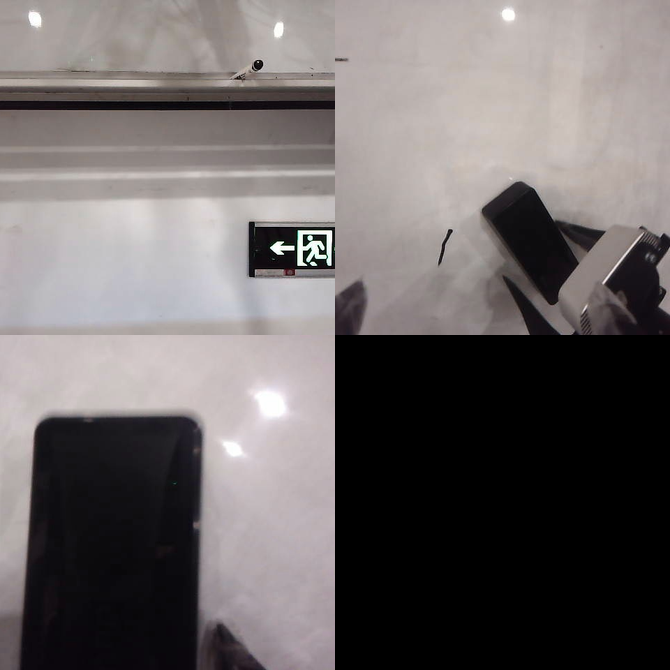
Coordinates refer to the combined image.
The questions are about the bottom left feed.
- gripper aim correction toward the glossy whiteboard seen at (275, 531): Right 5.9cm / up 1.7cm.
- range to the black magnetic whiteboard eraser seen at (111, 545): 10.7cm.
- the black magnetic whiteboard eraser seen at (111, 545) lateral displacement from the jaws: Right 0.4cm.
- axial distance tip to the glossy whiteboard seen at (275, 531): 2.5cm.
